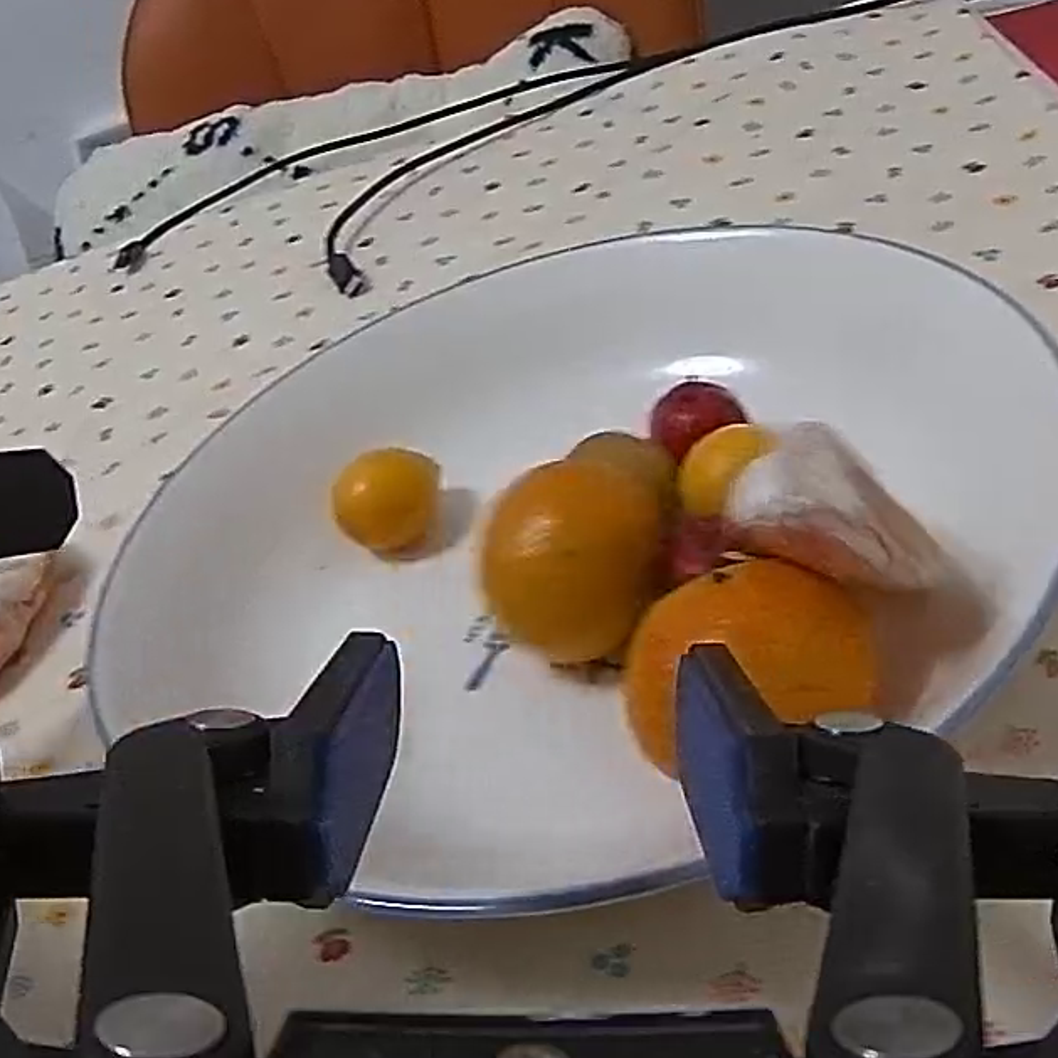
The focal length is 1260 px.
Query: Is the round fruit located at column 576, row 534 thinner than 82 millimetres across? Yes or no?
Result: Yes
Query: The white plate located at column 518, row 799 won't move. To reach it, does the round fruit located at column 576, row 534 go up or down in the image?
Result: Down
